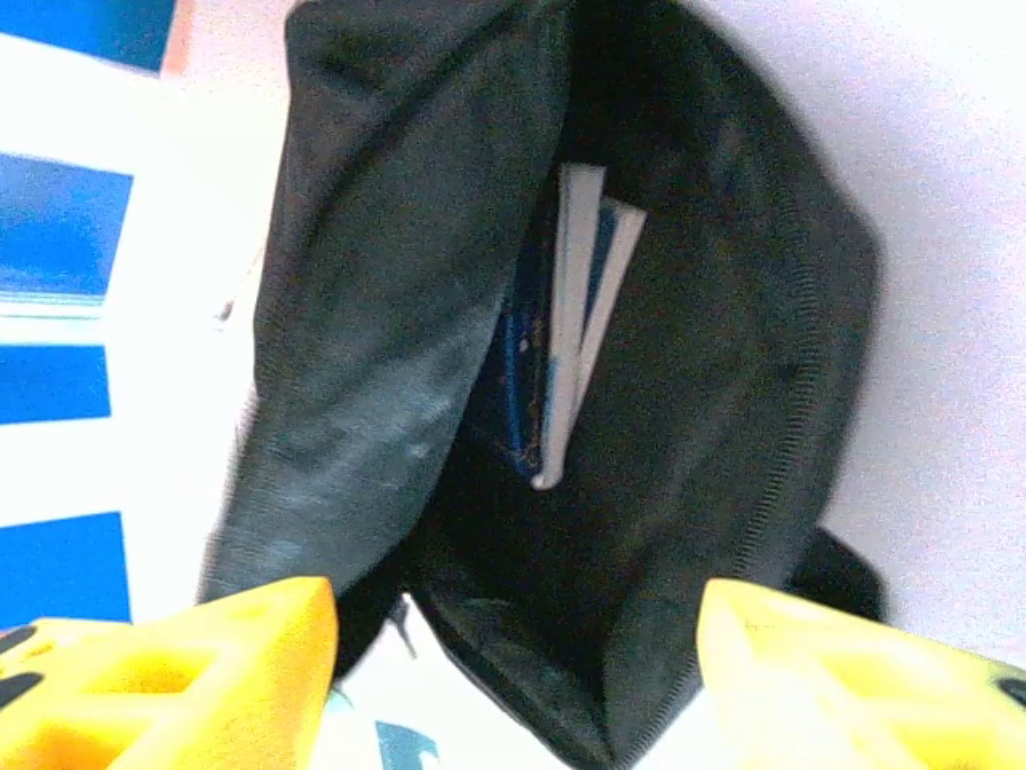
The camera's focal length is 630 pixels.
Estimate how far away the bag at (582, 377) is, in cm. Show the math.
Real size ~ 15.3 cm
Opposite edges: (254, 328), (849, 417)
Size in pixels = sqrt((849 - 254)**2 + (417 - 328)**2) = 602 px
Depth = focal length * real size / size in pixels = 630 * 15.3 / 602 = 16.0 cm
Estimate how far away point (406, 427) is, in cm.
19.6
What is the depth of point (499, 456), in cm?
31.4
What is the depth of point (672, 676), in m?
0.18
